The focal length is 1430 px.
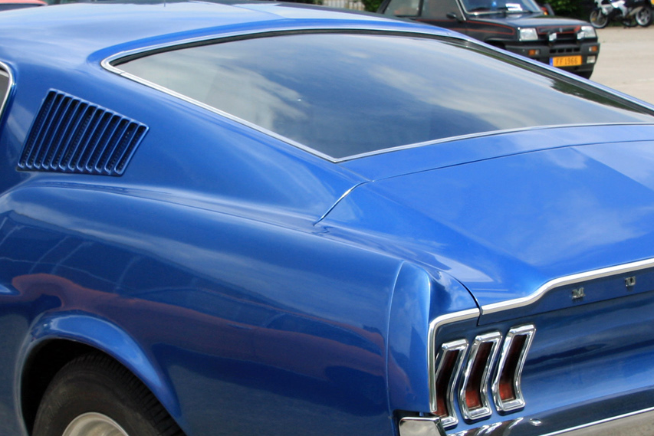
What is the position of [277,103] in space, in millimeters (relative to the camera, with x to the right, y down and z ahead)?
(-124, -283, 3555)

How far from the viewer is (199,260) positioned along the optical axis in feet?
10.1

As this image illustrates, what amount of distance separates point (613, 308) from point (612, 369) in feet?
0.41

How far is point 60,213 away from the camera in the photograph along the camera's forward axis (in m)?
3.46

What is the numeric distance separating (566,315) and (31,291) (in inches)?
51.8

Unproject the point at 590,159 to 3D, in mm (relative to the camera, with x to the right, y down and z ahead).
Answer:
(624, -138, 3425)

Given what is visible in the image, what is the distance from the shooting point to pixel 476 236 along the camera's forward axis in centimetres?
294

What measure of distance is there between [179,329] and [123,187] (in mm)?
511

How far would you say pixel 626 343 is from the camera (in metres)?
2.97

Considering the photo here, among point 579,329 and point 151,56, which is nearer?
point 579,329

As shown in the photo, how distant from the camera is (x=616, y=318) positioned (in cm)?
295

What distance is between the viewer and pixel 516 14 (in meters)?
22.9

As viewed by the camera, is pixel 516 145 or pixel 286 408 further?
pixel 516 145

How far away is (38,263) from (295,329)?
2.86ft

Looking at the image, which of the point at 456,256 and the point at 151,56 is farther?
the point at 151,56

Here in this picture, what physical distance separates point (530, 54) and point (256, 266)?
1853 centimetres

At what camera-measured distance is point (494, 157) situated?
11.1ft

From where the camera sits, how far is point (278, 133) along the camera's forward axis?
11.1ft

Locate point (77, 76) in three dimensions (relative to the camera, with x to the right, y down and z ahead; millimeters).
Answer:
(-645, -366, 3674)

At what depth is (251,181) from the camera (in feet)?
10.6

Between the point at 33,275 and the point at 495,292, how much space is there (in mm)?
1229
